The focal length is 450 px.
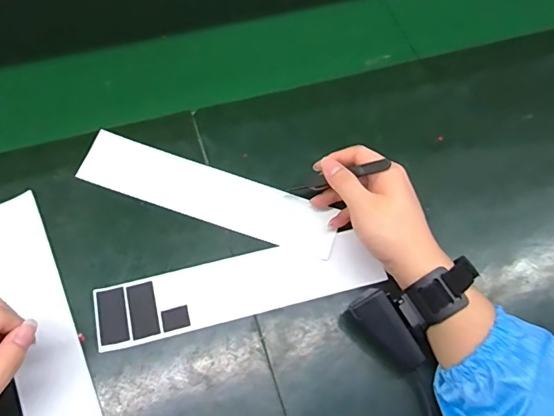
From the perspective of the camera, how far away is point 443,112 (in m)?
0.52

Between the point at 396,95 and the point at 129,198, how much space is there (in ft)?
1.06

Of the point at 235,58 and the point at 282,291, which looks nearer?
the point at 282,291

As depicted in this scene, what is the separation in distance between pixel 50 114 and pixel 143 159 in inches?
5.26

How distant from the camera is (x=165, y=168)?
473 millimetres

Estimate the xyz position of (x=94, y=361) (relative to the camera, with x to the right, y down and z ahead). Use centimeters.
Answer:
(-15.6, 13.2, 38.9)

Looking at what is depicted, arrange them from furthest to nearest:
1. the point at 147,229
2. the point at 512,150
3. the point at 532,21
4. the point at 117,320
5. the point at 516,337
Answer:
1. the point at 532,21
2. the point at 512,150
3. the point at 147,229
4. the point at 117,320
5. the point at 516,337

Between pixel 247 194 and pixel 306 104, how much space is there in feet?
0.42

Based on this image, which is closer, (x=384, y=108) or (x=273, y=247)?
(x=273, y=247)

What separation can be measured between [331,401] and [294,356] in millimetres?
49

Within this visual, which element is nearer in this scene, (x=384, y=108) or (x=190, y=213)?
(x=190, y=213)

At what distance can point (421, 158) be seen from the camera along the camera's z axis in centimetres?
49.2

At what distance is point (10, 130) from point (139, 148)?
0.503ft

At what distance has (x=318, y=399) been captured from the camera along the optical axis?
39.2 cm

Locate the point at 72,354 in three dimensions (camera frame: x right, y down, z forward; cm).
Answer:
(-17.7, 12.6, 39.2)

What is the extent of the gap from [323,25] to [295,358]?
1.328 feet

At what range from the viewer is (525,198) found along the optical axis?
48.8 centimetres

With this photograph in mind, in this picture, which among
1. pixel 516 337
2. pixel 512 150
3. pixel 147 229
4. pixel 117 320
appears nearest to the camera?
pixel 516 337

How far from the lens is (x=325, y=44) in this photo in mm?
565

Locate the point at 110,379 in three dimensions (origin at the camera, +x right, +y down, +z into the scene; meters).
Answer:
(-0.142, 0.145, 0.386)

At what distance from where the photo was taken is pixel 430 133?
508 millimetres

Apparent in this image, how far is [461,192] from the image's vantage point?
1.588 feet

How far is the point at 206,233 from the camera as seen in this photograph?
451 mm
